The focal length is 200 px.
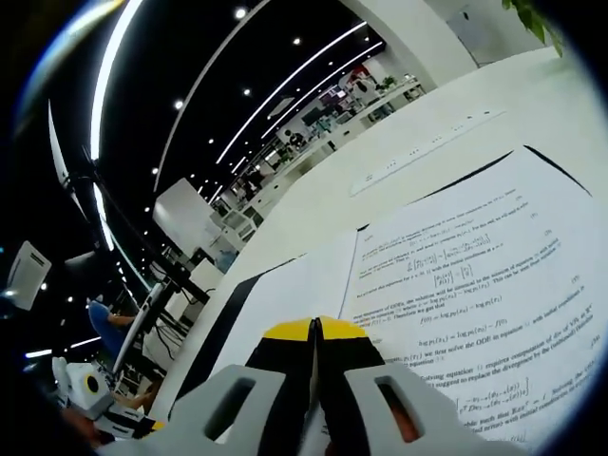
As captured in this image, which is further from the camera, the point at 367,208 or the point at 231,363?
the point at 367,208

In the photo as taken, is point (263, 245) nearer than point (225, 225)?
Yes

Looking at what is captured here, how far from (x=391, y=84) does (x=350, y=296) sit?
5733mm

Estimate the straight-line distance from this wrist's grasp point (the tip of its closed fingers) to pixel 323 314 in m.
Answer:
0.025

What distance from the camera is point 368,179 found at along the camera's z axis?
0.326 metres

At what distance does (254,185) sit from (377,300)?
16.643 ft

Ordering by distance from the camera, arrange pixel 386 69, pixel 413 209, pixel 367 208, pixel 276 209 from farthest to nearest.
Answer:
pixel 386 69
pixel 276 209
pixel 367 208
pixel 413 209

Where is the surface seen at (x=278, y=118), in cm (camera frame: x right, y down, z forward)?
(-98.9, -346.2, 534.3)

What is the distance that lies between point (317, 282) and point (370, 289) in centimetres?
6.8

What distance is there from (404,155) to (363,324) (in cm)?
28.4

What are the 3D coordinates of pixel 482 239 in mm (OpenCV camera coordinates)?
(103, 4, 89)

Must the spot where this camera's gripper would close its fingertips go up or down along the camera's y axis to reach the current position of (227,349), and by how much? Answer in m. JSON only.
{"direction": "down", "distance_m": 0.094}

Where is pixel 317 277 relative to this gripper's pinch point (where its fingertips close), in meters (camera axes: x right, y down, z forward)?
(0.002, -0.017, 0.071)

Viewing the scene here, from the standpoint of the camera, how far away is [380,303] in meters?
0.117

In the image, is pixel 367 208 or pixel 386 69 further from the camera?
pixel 386 69

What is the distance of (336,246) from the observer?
8.61 inches

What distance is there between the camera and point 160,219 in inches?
152.62

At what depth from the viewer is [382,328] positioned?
0.102m

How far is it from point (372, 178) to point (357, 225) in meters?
0.121

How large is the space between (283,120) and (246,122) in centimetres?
128.4

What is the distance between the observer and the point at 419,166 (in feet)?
0.752

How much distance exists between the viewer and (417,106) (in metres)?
0.507

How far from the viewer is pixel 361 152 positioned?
51.8 centimetres

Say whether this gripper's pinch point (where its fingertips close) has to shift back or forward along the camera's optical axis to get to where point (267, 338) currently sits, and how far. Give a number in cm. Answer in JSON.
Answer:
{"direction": "back", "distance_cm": 4.5}

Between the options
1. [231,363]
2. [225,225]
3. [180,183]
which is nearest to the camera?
[231,363]

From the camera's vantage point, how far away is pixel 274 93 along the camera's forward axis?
4.115 meters

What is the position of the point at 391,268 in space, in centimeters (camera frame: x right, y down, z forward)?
(5.7, 2.5, 13.3)
